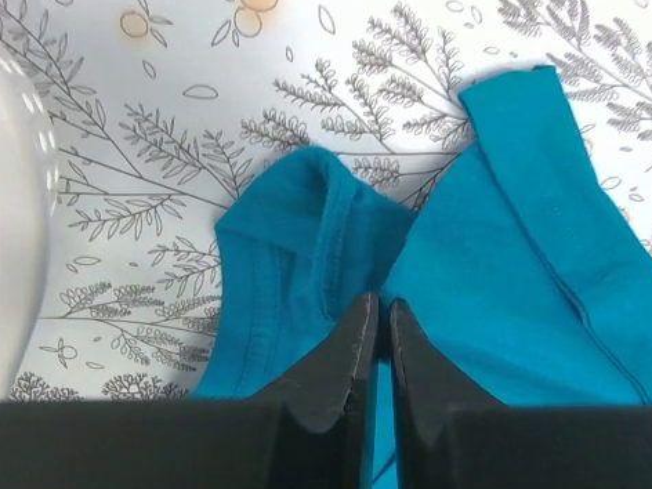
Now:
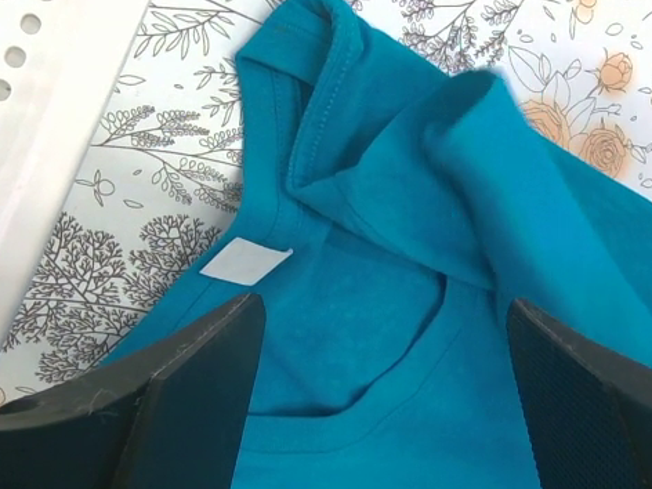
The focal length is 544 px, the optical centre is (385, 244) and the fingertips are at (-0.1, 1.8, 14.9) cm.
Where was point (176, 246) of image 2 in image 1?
[136, 399]
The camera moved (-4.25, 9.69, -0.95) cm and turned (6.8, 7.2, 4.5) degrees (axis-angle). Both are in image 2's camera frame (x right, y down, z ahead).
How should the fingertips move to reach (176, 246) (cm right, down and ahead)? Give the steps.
Same point in image 1: (136, 399)
Lens distortion: small
With the camera's turn undone = (136, 399) rotated by (-6.8, -7.2, -4.5) degrees = (51, 510)
Shift in y = 510 - 246 = 264 px
Pixels from centre = 510 - 244 = 266 px
Depth = (focal length * move down - pixels from centre * move ahead) / shift = (544 * 9.69 - 266 * (-0.95)) / 264 = (5271.36 - (-252.7)) / 264 = 5524.06 / 264 = 20.9 cm
Right of the camera = (x - centre x) * depth / focal length = (176 - 385) * 20.9 / 544 = -8.0 cm
Down from the camera = (y - centre y) * depth / focal length = (246 - 244) * 20.9 / 544 = 0.1 cm
Offset = (right, down, depth) - fingertips = (-8.0, 0.1, 20.9) - (-0.1, 1.8, 14.9) = (-7.9, -1.7, 6.0) cm
Between the fingers? no
